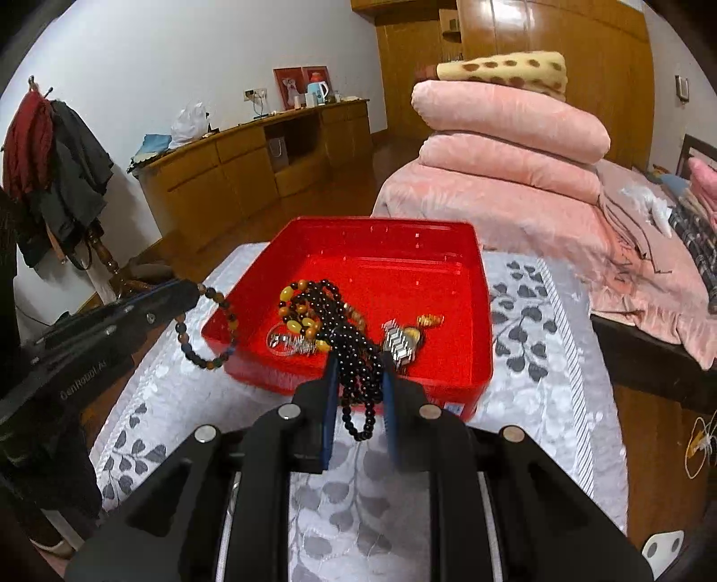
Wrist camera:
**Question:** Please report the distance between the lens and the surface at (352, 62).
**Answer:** 2.45 m

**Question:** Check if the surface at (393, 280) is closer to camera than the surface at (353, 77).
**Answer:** Yes

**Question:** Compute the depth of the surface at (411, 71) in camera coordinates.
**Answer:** 2.71 m

